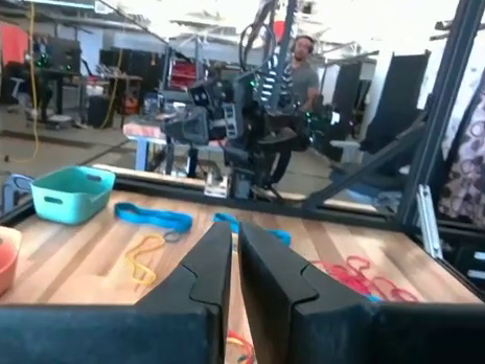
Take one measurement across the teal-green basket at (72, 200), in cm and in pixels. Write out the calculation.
True size: about 12.9 cm
Edges: (32, 195), (109, 195)
Size in the image = 109 - 32 = 77 px
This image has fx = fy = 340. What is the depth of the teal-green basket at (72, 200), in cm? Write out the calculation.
Depth = focal length * true size / size in the image = 340 * 12.9 / 77 = 57.0 cm
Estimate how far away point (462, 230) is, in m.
0.722
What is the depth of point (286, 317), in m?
0.062
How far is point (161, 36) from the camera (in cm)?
487.6
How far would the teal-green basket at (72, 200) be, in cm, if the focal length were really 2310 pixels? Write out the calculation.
Depth = focal length * true size / size in the image = 2310 * 12.9 / 77 = 387.0 cm
